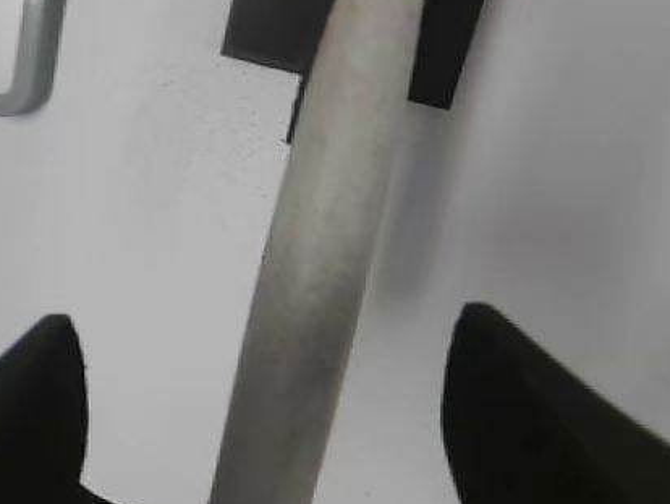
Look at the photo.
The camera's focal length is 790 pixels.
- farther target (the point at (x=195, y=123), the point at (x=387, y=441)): The point at (x=387, y=441).
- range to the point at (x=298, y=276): 129 millimeters.
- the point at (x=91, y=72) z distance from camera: 261 millimeters.
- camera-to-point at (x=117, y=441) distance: 309 millimeters.
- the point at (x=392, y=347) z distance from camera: 294 millimeters.
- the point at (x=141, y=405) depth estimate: 303 millimeters.
